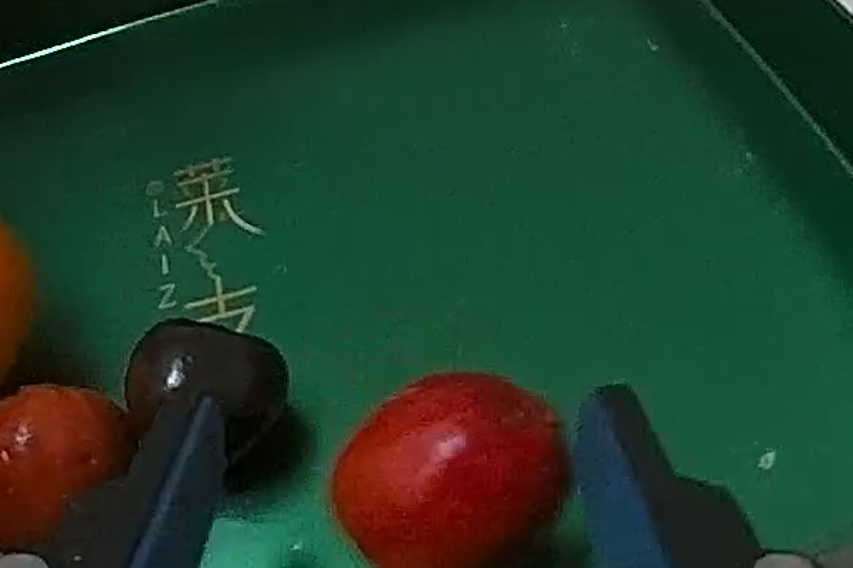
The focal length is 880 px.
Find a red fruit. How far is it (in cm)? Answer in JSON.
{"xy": [443, 486], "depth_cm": 11.4}
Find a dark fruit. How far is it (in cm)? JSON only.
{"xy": [183, 358], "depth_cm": 14.3}
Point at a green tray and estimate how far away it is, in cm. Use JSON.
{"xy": [514, 108], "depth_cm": 21.3}
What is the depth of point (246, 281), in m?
0.18
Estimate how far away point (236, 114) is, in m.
0.23
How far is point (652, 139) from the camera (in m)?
0.20
